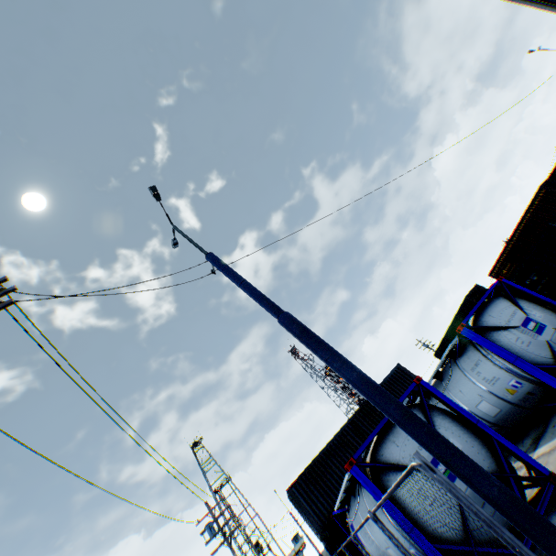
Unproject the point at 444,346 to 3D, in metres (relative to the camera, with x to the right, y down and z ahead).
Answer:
(21.64, 8.85, 37.98)

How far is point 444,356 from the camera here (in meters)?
9.89

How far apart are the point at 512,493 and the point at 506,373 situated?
604cm

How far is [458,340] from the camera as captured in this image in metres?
9.06

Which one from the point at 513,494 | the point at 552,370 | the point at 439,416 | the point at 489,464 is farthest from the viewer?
the point at 552,370

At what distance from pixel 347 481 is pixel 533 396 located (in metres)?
5.69

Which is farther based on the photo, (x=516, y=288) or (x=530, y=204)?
(x=530, y=204)

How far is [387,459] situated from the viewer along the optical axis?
655cm

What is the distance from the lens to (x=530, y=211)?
98.7 feet

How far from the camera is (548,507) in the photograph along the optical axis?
5578 mm

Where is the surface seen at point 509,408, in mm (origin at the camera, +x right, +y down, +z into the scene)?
(7031, 3926, 8917)

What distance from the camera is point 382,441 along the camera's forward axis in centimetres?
685

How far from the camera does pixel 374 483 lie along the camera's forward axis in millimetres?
6387

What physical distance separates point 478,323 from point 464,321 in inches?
20.9

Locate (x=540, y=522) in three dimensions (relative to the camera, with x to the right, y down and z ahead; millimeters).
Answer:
(2872, 2661, 3227)

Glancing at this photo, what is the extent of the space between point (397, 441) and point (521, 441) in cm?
579

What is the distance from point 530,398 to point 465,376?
1.63 metres

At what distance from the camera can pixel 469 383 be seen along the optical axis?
9.53m

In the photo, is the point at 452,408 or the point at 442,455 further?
the point at 452,408

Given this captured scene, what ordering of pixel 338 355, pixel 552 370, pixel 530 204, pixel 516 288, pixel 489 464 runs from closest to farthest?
pixel 338 355 < pixel 489 464 < pixel 552 370 < pixel 516 288 < pixel 530 204

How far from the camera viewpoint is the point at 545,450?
7326 millimetres

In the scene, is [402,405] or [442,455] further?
[402,405]

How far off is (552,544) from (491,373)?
647 centimetres
